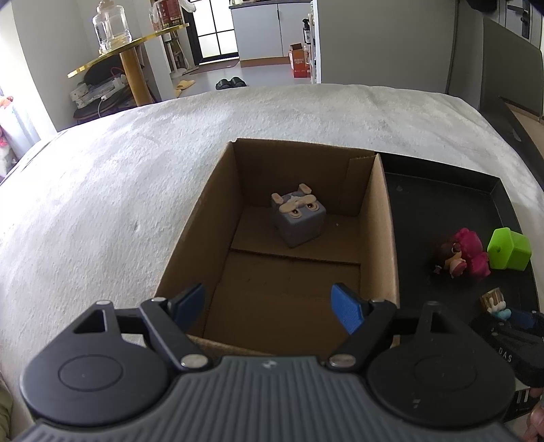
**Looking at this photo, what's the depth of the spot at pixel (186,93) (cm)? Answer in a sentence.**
The distance from the camera to the spot at pixel (186,93) is 204.6 centimeters.

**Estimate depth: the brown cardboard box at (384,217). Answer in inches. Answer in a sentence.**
From where the picture was taken, the brown cardboard box at (384,217) is about 7.2 inches away.

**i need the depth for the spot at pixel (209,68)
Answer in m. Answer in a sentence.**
From where the picture was taken, the spot at pixel (209,68) is about 2.612 meters away.

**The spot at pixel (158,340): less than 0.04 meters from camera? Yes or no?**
No.

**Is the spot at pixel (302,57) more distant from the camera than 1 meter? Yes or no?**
Yes.

